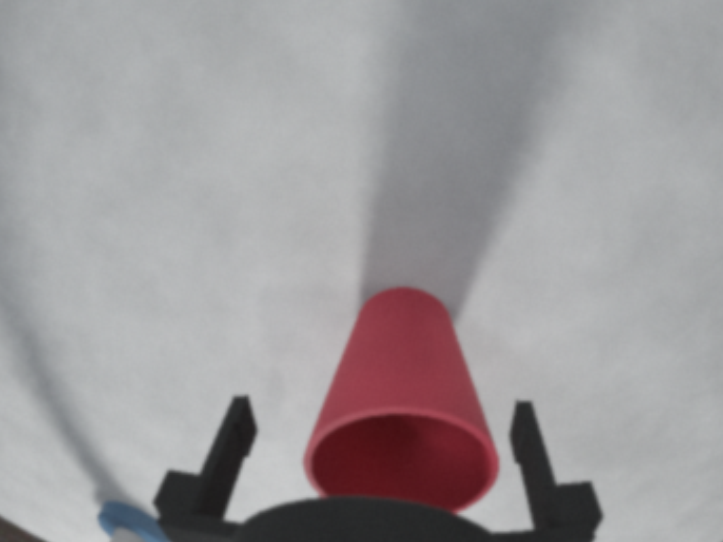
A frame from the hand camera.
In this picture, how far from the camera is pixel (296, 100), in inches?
7.7 in

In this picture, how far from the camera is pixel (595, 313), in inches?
9.2 in

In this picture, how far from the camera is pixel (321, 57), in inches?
7.3 in

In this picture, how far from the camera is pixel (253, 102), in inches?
7.8 in

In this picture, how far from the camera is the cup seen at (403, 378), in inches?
6.2 in

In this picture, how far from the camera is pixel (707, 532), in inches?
14.1 in

